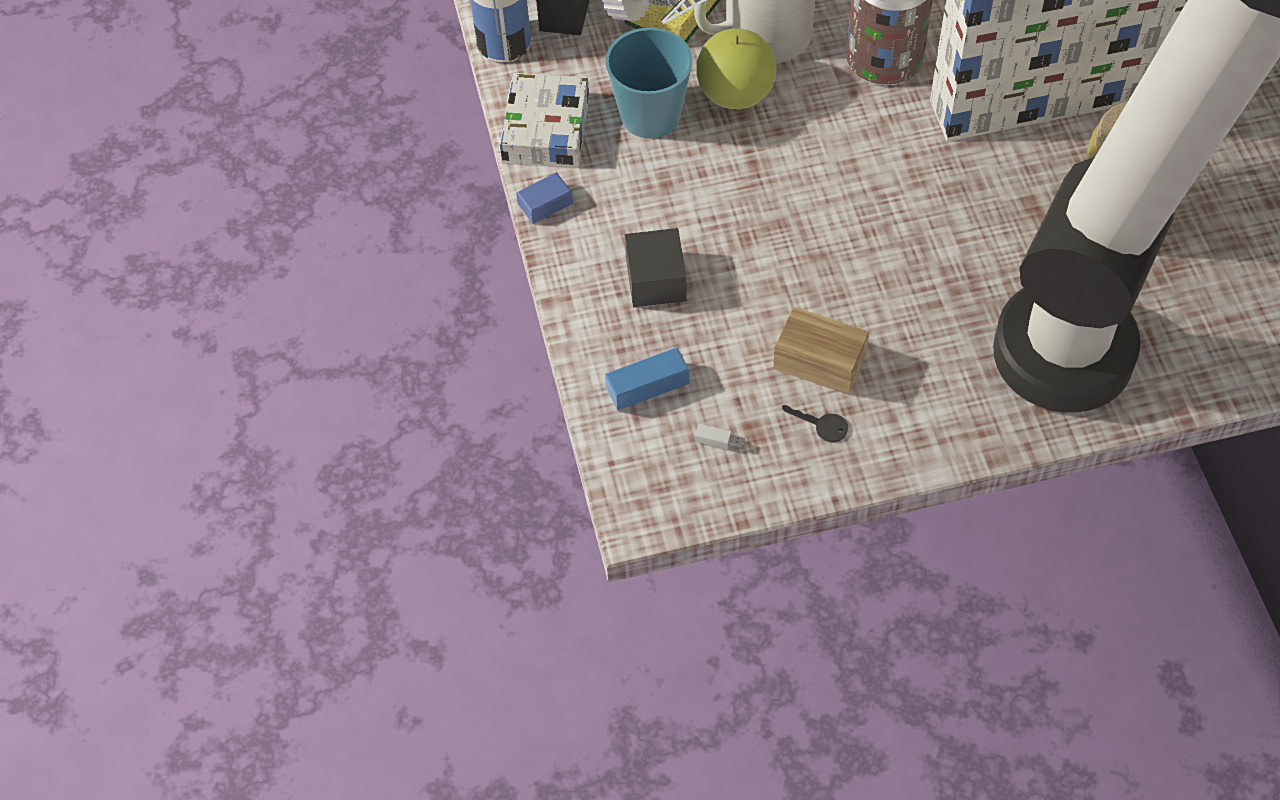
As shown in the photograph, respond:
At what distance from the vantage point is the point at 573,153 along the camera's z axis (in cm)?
173.3

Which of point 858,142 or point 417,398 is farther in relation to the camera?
point 417,398

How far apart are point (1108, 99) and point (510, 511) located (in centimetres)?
103.8

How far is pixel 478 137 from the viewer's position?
9.250 feet

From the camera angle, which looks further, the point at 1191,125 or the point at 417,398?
the point at 417,398

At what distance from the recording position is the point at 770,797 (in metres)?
2.27

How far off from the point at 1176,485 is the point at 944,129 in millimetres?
916

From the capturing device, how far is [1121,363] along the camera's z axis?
1.58 m

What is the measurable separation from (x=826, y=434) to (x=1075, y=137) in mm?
403

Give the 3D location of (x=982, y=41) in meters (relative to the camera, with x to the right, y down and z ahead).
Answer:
(0.298, -0.312, 1.647)

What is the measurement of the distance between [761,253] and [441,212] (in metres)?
1.13

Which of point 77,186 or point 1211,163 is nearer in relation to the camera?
point 1211,163

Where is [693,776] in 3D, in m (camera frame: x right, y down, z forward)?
(0.065, 0.456, 2.291)

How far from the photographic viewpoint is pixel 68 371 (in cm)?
261.9

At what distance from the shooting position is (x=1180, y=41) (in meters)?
1.25

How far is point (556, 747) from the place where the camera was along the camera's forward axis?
231.4cm

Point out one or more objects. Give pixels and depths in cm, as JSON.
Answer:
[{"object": "box", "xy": [544, 120], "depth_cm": 174.6}, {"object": "block", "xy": [820, 350], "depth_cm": 159.8}]

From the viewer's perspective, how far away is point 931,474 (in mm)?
1574
